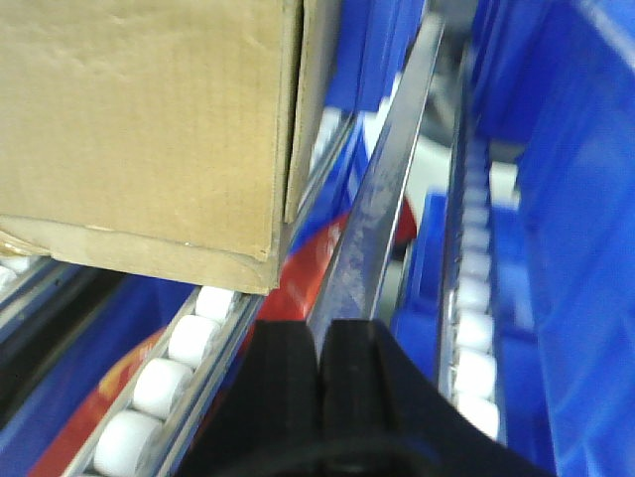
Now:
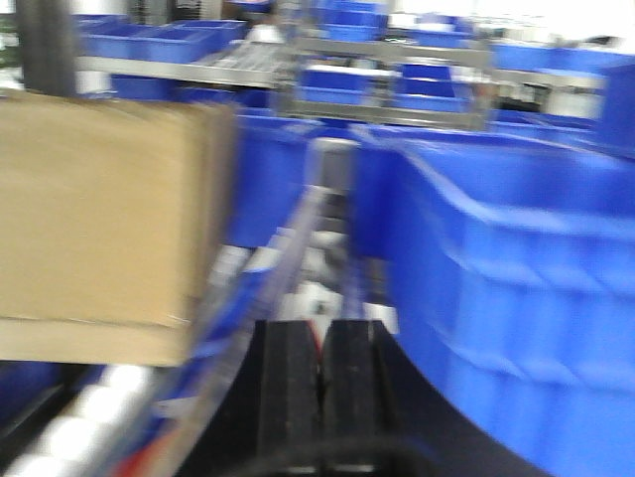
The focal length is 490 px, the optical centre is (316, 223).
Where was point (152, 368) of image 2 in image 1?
[238, 293]
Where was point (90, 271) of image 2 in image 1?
[164, 187]
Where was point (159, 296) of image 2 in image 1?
[249, 225]
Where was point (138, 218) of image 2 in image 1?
[221, 127]
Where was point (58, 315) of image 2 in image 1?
[131, 230]
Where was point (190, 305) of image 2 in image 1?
[286, 234]
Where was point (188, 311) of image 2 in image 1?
[283, 241]
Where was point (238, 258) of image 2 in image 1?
[336, 125]
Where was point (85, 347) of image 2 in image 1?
[165, 265]
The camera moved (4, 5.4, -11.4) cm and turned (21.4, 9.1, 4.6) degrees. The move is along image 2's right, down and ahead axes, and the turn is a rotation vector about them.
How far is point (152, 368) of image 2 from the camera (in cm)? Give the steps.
In image 1: (238, 293)
Lens distortion: small
Without the rotation = (238, 293) rotated by (-21.4, -9.1, -4.6) degrees = (152, 520)
Shift in y = 520 − 368 = 152 px
Pixels from centre = 520 − 223 = 297 px
Depth = (focal length × move down − pixels from centre × move ahead) ÷ shift = (490 × 5.4 − 297 × (-11.4)) ÷ 152 = (2646 − (-3385.8)) ÷ 152 = 6031.8 ÷ 152 = 39.7 cm
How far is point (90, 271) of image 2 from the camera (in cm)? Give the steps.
In image 1: (164, 187)
Lens distortion: small
Without the rotation = (164, 187) rotated by (-21.4, -9.1, -4.6) degrees = (67, 397)
Shift in y = 397 − 271 = 126 px
Pixels from centre = 397 − 223 = 174 px
Depth = (focal length × move down − pixels from centre × move ahead) ÷ shift = (490 × 5.4 − 174 × (-11.4)) ÷ 126 = (2646 − (-1983.6)) ÷ 126 = 4629.6 ÷ 126 = 36.7 cm
